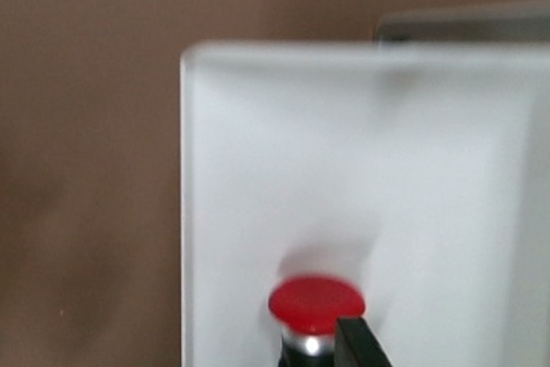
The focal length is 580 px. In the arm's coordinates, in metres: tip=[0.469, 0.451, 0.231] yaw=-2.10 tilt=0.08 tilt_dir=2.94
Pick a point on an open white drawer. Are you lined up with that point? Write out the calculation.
Open white drawer: at (230, 204)
Going straight down, the gripper lands at: (174, 141)
Offset right in the picture ≈ 0.025 m
Offset up in the picture ≈ 0.011 m (measured in the arm's xy plane; from this camera angle, the point appears below the landing spot)
Picture right, in the arm's axes = (cos(yaw), sin(yaw)) = (cos(-2.10), sin(-2.10)) = (-0.505, -0.863)
Picture up, in the arm's axes = (-sin(yaw), cos(yaw)) = (0.863, -0.505)
Move = offset right · picture right + offset up · picture up = 0.025 · (-0.505, -0.863) + 0.011 · (0.863, -0.505) = (-0.003, -0.027) m
New position = tip + move = (0.469, 0.451) + (-0.003, -0.027) = (0.466, 0.424) m
Length of the move = √((-0.003)² + (-0.027)²) = 0.027 m
Lined up (within 0.02 m)? 0.027 ≥ 0.02, so no
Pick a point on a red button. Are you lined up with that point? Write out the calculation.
Red button: at (315, 301)
Going straight down, the gripper lands at: (174, 141)
Offset right in the picture ≈ 0.057 m
Offset up in the picture ≈ -0.024 m
Picture right, in the arm's axes = (cos(yaw), sin(yaw)) = (cos(-2.10), sin(-2.10)) = (-0.505, -0.863)
Picture up, in the arm's axes = (-sin(yaw), cos(yaw)) = (0.863, -0.505)
Move = offset right · picture right + offset up · picture up = 0.057 · (-0.505, -0.863) + (-0.024) · (0.863, -0.505) = (-0.049, -0.037) m
New position = tip + move = (0.469, 0.451) + (-0.049, -0.037) = (0.420, 0.414) m
Length of the move = √((-0.049)² + (-0.037)²) = 0.061 m
Lined up (within 0.02 m)? 0.061 ≥ 0.02, so no
